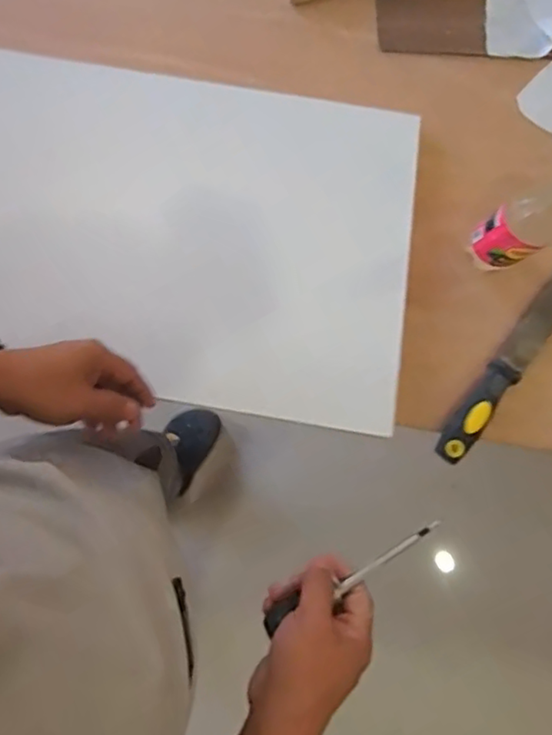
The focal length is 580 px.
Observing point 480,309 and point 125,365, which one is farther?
point 480,309

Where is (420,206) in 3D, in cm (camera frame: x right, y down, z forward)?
(15.9, -18.2, 65.1)

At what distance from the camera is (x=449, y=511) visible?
3.879ft

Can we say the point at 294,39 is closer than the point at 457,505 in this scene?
Yes

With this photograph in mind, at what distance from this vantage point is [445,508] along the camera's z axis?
1.178 m

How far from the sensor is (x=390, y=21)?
2.203ft

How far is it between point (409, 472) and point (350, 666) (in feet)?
2.487

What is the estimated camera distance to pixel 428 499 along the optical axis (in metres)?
1.179

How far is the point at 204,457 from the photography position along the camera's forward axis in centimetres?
129.7

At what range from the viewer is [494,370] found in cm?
62.6

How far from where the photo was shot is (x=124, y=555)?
377 millimetres

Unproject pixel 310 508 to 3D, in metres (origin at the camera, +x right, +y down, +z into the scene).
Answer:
(0.061, 0.265, 1.230)

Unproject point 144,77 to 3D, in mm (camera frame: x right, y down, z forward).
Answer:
(-145, -323, 596)

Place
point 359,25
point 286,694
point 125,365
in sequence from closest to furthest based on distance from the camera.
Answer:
point 286,694 → point 125,365 → point 359,25

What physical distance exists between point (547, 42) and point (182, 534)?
105.3cm

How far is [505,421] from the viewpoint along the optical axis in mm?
652

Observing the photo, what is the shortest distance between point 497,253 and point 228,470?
0.827m

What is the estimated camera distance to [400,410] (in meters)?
0.618

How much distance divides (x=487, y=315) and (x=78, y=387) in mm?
431

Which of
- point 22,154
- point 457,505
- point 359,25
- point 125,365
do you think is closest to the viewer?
point 125,365

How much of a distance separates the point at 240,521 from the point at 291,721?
2.678 ft

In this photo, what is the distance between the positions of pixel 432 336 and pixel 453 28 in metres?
0.382

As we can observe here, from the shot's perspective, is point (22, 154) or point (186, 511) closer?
point (22, 154)
